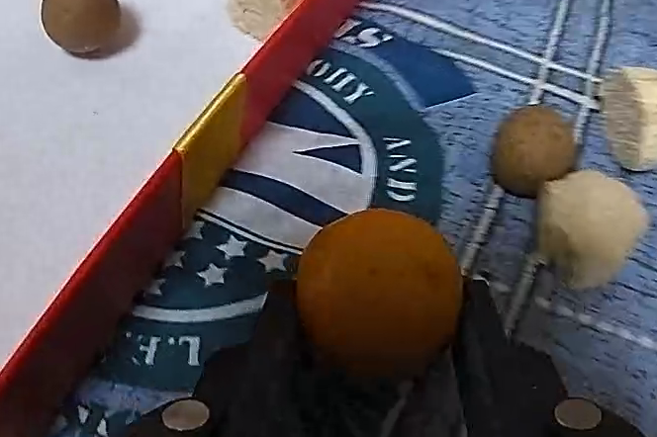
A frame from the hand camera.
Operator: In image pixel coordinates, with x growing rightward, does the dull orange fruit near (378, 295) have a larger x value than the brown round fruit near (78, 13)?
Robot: yes
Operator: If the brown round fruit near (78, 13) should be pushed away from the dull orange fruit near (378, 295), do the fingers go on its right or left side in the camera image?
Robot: right
